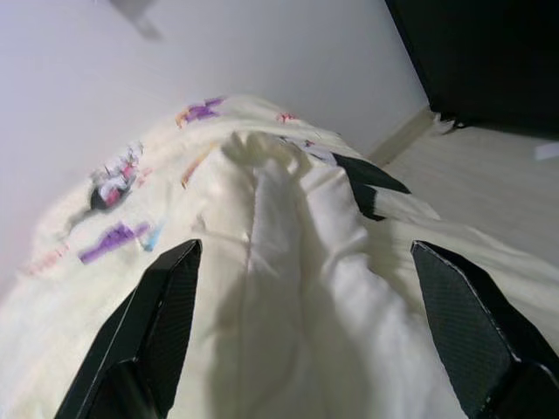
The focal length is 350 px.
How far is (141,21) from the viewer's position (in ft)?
2.786

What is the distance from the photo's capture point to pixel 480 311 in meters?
0.078

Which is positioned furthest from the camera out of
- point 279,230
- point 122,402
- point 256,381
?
point 279,230

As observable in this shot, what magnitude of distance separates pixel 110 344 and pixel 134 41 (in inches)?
37.34

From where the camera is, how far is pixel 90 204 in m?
0.734

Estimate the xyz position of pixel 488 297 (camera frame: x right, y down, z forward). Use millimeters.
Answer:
(48, 22, 80)

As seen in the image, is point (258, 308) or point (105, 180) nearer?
point (258, 308)

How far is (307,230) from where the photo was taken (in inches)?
8.22

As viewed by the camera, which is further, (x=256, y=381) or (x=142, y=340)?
(x=256, y=381)

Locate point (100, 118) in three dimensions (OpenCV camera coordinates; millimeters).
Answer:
(-452, -212, 877)

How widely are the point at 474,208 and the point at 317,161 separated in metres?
0.766

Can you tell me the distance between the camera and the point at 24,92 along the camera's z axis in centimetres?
82.2

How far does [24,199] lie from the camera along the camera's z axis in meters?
0.874

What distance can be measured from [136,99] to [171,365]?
36.54 inches

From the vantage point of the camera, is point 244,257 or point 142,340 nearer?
point 142,340

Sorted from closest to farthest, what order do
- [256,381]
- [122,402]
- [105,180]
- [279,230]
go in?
[122,402], [256,381], [279,230], [105,180]

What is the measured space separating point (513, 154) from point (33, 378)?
1070 mm

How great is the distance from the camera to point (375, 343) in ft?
0.470

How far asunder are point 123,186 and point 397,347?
0.672m

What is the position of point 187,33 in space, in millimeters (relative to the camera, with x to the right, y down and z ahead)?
(-236, -425, 880)

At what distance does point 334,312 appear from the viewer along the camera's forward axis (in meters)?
0.156

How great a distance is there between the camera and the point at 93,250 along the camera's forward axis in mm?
456

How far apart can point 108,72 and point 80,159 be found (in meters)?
0.230
